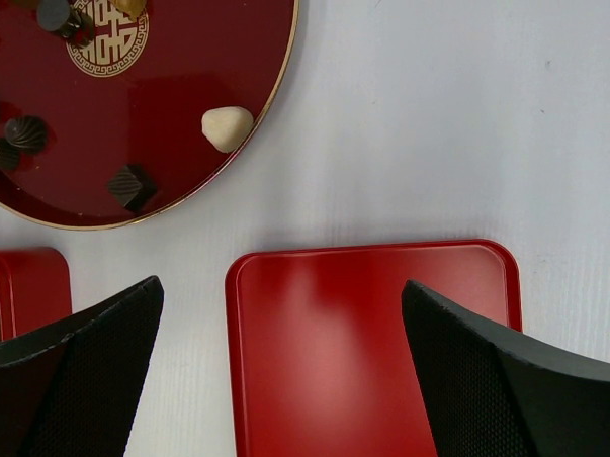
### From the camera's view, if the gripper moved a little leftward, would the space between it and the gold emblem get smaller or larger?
Smaller.

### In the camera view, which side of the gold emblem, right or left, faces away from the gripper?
Left.

